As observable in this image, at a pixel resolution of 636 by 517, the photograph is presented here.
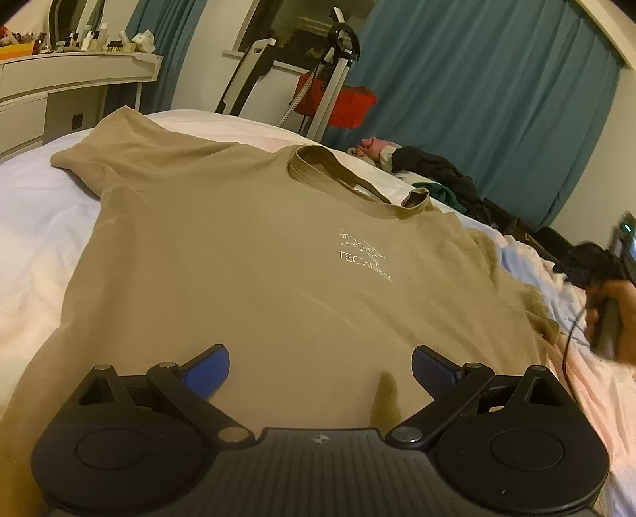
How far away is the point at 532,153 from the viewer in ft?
4.714

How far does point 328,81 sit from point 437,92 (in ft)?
2.516

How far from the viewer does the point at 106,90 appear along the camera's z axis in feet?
3.799

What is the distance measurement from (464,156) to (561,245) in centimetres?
89.2

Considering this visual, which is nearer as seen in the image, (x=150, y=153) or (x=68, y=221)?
(x=68, y=221)

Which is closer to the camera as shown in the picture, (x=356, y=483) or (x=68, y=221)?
(x=356, y=483)

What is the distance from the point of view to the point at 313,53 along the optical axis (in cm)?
138.0

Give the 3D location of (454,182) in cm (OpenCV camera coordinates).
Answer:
(60.4, -43.0, 120.0)

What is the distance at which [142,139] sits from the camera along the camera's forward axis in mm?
273

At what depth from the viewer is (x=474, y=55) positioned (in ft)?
3.793

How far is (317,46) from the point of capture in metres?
1.354

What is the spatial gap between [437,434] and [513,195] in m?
2.072

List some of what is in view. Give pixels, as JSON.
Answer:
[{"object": "bed", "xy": [36, 223]}, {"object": "tan T-shirt", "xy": [247, 255]}]

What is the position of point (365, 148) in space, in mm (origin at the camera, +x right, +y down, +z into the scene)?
(219, -632, 1352)

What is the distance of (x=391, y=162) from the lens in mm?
1245

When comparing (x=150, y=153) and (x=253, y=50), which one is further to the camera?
(x=253, y=50)

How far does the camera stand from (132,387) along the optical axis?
0.078m

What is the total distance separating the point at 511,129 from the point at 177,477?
202.0 cm
